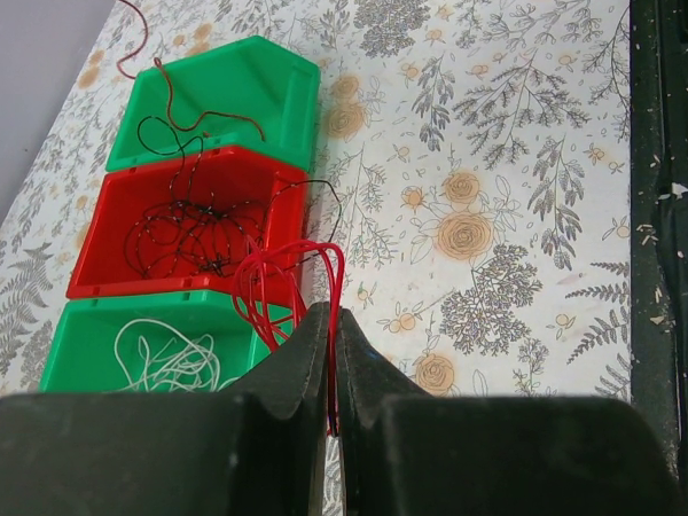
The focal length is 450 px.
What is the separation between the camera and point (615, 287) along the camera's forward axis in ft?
0.94

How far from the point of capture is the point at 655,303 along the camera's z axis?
0.28m

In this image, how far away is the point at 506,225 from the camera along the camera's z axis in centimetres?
33.0

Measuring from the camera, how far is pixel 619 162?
318 mm

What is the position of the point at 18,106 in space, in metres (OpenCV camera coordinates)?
(-0.444, -0.207, 0.601)

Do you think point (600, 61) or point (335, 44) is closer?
point (600, 61)

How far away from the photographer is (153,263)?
0.42 m

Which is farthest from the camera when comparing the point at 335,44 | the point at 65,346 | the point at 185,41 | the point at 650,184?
the point at 185,41

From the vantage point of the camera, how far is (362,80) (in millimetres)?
441

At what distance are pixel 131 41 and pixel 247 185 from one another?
42.4 cm

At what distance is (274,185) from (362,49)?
0.638 ft

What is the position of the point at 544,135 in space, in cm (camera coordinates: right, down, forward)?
(15.4, -9.4, 34.8)

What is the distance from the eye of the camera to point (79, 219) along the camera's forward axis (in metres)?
0.52

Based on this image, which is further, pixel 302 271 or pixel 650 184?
pixel 302 271

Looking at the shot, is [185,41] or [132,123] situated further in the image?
[185,41]

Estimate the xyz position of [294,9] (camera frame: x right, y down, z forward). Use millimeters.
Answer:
(-59, -294, 530)

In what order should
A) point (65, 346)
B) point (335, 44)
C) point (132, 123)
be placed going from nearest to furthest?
point (65, 346) → point (132, 123) → point (335, 44)

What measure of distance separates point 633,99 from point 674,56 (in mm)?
45

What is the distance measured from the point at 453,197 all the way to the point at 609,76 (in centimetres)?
15.1

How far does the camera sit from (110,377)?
0.37 m

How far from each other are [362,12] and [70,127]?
426 millimetres

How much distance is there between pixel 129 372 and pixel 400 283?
23.1 centimetres

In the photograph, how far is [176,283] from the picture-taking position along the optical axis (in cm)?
31.5
